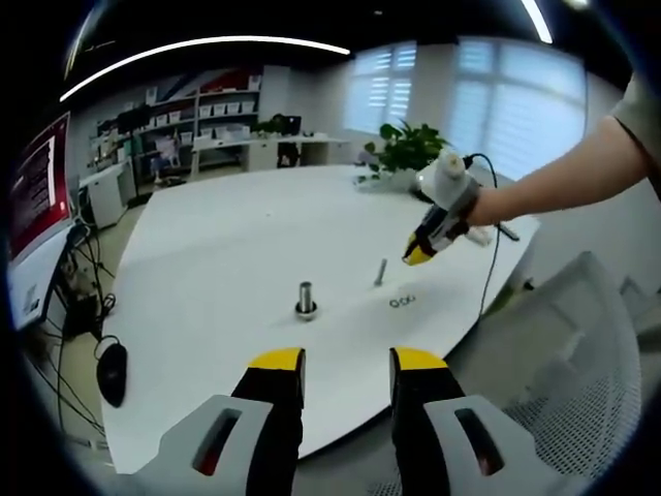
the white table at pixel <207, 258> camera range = 0.426 m
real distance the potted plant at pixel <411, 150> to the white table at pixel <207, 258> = 0.874 m
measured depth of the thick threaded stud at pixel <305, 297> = 0.320 m
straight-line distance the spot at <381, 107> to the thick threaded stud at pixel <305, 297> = 3.625 m
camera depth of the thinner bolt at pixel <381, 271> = 0.417 m
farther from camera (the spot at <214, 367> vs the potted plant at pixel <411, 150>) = The potted plant at pixel <411, 150>
